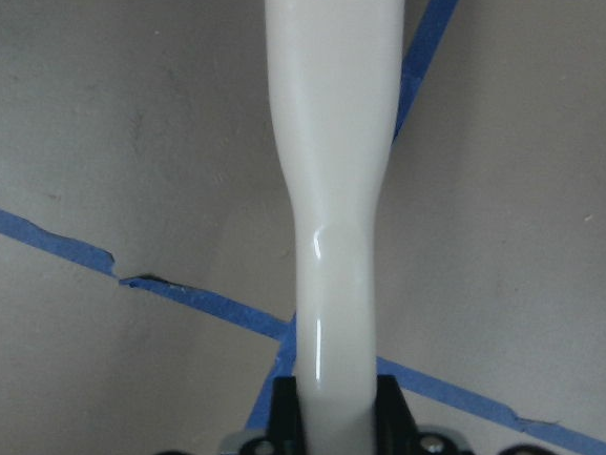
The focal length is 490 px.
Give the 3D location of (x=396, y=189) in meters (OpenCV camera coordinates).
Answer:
(0.038, -0.015, 0.199)

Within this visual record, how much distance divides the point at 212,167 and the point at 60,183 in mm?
62

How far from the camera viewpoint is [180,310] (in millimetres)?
209

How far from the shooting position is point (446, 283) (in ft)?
0.68

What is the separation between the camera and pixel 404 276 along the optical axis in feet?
0.68

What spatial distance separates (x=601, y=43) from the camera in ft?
0.62

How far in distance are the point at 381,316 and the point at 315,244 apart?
0.09m

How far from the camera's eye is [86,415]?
0.718ft

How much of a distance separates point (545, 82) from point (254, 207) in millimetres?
125

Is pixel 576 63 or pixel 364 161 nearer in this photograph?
pixel 364 161

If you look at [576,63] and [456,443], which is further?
[576,63]

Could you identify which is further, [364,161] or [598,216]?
[598,216]

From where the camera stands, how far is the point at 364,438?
0.14m

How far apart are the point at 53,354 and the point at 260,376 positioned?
0.09 m

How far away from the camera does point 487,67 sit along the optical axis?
0.19 meters

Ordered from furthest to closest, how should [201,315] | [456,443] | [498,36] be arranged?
[201,315] > [498,36] > [456,443]

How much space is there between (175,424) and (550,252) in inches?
7.11

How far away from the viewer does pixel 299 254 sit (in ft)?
0.47

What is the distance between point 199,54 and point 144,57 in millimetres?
21

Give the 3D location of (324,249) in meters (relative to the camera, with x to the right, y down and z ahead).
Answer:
(0.006, 0.006, 0.139)

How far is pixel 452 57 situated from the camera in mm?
189

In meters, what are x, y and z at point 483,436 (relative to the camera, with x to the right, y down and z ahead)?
(0.083, 0.096, 0.223)

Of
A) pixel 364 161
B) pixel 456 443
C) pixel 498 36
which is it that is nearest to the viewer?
pixel 456 443
